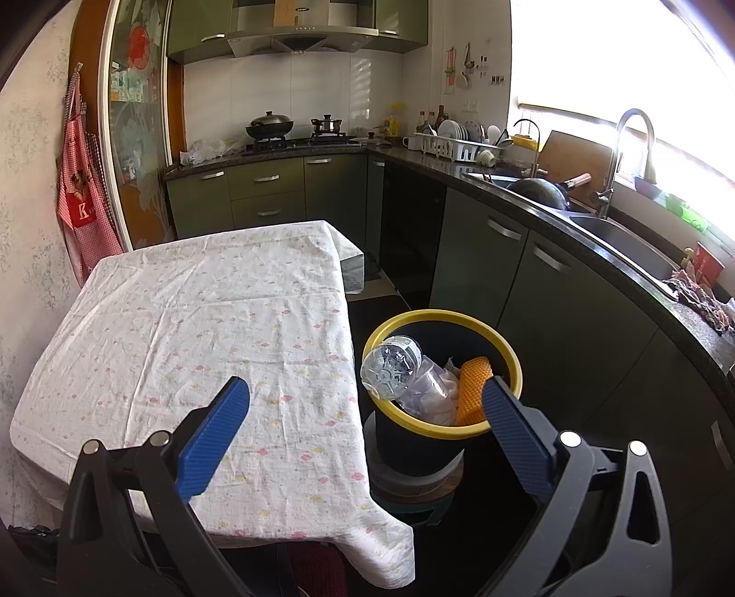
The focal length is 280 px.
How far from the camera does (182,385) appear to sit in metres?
0.270

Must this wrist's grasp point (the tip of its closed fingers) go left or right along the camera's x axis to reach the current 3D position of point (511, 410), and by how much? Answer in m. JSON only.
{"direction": "right", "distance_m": 0.050}

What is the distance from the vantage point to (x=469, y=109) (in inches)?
51.88

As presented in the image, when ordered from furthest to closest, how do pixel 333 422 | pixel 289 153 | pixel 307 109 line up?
1. pixel 307 109
2. pixel 289 153
3. pixel 333 422

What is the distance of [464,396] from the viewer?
1.186 feet

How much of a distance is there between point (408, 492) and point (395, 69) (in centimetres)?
255.8

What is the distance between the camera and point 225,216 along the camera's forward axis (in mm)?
1540

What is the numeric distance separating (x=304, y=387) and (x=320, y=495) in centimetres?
11.9

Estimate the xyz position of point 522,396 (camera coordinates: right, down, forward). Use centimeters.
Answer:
(46.7, 28.1, 71.1)

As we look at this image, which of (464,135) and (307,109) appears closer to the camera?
(464,135)

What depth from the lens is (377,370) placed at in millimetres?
314

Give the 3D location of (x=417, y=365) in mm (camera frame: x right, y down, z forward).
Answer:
(65, 79, 339)

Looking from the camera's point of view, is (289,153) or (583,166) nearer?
(583,166)

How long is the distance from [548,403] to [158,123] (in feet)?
7.459

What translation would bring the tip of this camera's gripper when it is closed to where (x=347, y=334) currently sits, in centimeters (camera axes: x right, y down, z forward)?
(-2.3, 0.5, 23.1)

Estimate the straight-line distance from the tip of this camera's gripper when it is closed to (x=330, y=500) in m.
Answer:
0.145

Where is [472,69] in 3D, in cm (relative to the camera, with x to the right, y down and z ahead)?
(64.4, -138.6, 116.5)

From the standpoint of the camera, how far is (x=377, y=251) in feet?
5.855

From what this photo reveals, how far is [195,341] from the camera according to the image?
1.083 feet

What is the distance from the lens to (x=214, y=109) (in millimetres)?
1492

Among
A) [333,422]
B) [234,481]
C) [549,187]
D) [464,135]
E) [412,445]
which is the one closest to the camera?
[234,481]

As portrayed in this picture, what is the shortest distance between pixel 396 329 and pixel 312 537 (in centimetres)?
33.3

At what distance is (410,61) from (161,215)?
6.791ft

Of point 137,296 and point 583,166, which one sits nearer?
point 137,296

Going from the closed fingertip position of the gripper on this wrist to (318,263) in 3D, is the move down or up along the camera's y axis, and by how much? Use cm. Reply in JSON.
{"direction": "up", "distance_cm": 10.4}

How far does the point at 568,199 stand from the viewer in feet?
2.389

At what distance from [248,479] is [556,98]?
5.261 ft
